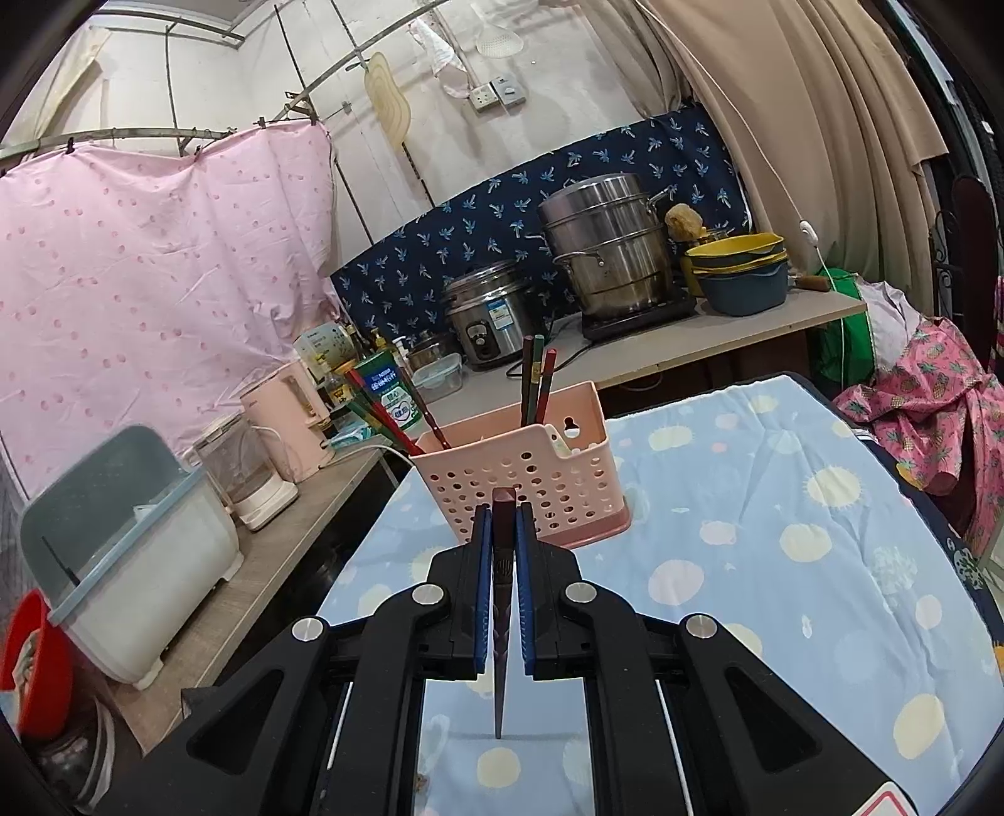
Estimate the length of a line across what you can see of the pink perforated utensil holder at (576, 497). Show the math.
True size: about 17.8 cm
Edges: (440, 508), (612, 454)
Size in pixels = sqrt((612 - 440)^2 + (508 - 454)^2) = 180 px
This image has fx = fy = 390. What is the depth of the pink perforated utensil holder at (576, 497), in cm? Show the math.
Distance = focal length * true size / size in pixels = 390 * 17.8 / 180 = 38.6 cm
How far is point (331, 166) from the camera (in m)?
1.170
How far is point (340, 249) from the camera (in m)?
1.345
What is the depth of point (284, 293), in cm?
108.3
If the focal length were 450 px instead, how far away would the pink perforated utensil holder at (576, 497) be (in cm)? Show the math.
Distance = focal length * true size / size in pixels = 450 * 17.8 / 180 = 44.5 cm
